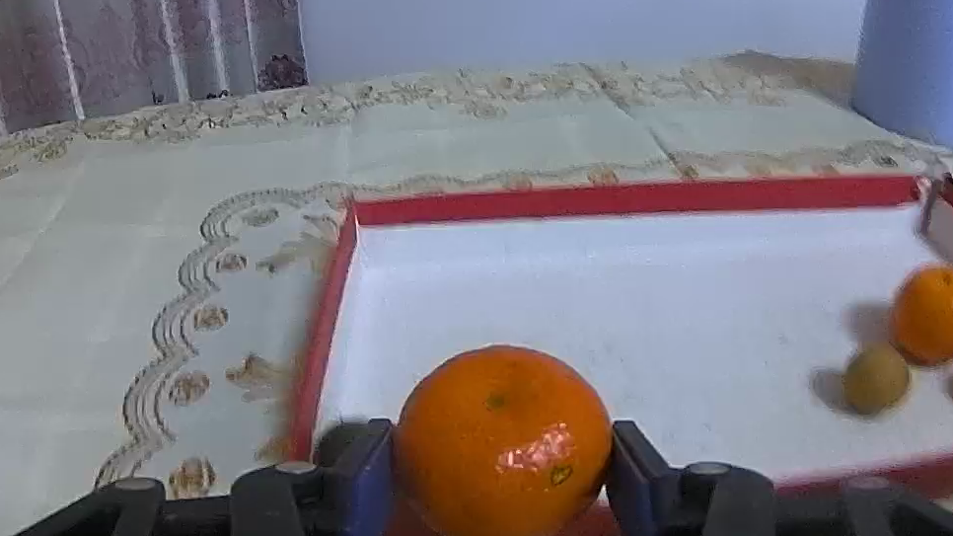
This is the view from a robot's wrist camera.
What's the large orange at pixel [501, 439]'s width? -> 4.1 centimeters
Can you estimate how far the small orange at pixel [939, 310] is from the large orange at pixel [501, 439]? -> 22.0 centimeters
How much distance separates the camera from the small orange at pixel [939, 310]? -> 26.1 centimeters
